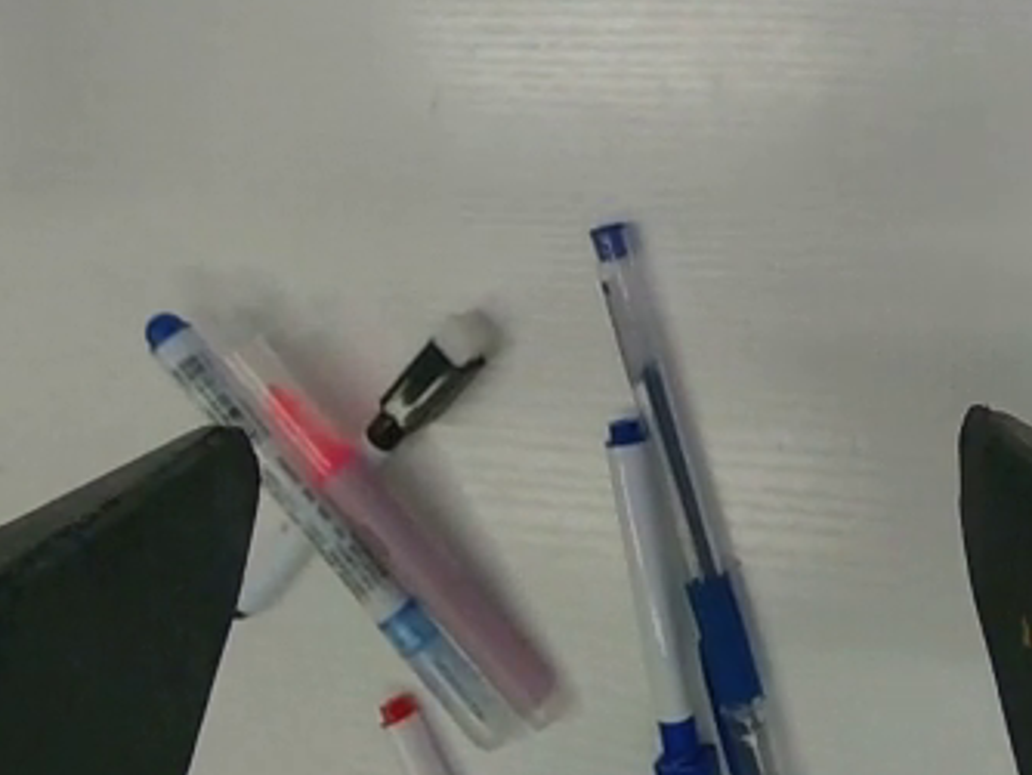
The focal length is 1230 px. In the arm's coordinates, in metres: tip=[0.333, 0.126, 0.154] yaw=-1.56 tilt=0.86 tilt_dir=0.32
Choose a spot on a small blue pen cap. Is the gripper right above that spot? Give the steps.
Small blue pen cap: at (684, 770)
Going straight down, the gripper lands at: (817, 337)
Error right in the picture ≈ -0.030 m
Error up in the picture ≈ -0.101 m
Picture right, in the arm's axes = (cos(yaw), sin(yaw)) = (cos(-1.56), sin(-1.56)) = (0.011, -1.000)
Picture up, in the arm's axes = (-sin(yaw), cos(yaw)) = (1.000, 0.011)
Move = error right × picture right + error up × picture up = -0.030 × (0.011, -1.000) + (-0.101) × (1.000, 0.011) = (-0.101, 0.029) m
New position = tip + move = (0.333, 0.126) + (-0.101, 0.029) = (0.232, 0.155) m
Length of the move = √((-0.101)² + 0.029²) = 0.105 m
Lined up (within 0.02 m)? 0.105 ≥ 0.02, so no
